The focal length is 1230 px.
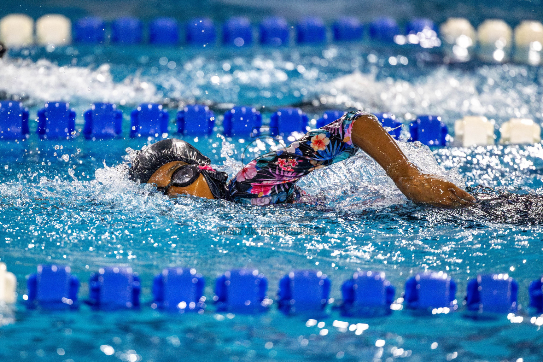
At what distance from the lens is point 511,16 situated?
1702cm

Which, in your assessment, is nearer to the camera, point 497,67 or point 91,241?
point 91,241

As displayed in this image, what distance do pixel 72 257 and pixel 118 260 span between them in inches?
8.0

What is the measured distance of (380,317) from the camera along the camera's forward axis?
178 inches

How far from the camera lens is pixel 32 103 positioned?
33.5ft

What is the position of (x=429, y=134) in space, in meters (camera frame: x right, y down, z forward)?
(1.17, -0.34, 9.06)

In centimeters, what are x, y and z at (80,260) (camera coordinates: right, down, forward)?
(-81, 34, 520)

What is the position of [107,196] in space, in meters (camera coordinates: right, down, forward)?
(-0.83, 0.08, 6.25)

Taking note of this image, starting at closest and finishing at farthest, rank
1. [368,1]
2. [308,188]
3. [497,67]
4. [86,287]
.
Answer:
[86,287] < [308,188] < [497,67] < [368,1]

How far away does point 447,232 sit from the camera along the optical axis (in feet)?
18.4

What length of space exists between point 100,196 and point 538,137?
13.3ft

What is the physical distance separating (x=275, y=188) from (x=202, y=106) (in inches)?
140

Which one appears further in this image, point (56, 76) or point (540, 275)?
point (56, 76)

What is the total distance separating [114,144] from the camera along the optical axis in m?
8.72

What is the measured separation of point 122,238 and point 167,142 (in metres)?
0.53

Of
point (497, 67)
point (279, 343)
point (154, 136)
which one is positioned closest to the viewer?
point (279, 343)

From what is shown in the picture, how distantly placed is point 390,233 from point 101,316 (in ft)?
5.60

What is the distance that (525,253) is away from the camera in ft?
17.8

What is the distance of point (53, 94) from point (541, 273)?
634 centimetres

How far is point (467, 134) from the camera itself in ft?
30.2

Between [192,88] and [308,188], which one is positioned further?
[192,88]

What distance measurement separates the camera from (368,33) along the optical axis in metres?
16.0

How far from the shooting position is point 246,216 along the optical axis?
5.83 m
